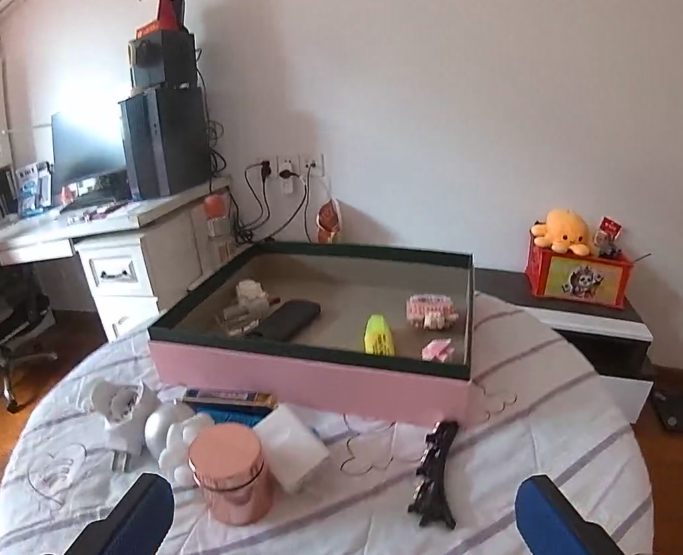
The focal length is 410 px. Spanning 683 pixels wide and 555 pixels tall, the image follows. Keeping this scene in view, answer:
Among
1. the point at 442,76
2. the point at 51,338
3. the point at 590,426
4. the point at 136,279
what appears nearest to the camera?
the point at 590,426

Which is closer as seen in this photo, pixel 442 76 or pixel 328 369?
pixel 328 369

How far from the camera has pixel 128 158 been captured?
3.948ft

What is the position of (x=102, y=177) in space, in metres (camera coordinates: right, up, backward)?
(-1.006, 0.479, -1.517)

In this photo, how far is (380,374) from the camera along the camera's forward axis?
289 mm

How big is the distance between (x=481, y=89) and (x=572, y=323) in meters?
0.798

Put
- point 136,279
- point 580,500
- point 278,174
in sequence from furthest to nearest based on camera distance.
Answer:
point 278,174 > point 136,279 > point 580,500

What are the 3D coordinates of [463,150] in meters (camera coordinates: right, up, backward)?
(0.404, 0.443, -1.308)

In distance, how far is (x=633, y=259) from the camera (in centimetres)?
125.1

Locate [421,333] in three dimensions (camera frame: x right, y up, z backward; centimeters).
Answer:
(8.3, -5.6, -41.6)

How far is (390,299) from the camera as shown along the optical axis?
0.490 metres

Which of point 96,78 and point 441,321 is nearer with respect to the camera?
point 441,321

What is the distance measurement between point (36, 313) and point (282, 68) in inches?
59.28

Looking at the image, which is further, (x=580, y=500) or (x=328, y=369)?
(x=328, y=369)

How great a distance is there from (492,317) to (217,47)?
1.455 m

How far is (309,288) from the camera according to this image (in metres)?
0.525

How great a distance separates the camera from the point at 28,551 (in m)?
0.175

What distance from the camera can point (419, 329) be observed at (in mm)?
423

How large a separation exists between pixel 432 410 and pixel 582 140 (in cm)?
130.0

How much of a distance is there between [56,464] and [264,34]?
1484 mm

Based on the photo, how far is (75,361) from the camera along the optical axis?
170.5cm

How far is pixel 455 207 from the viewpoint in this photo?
138.8 centimetres

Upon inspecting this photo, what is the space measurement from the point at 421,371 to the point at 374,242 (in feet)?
4.100
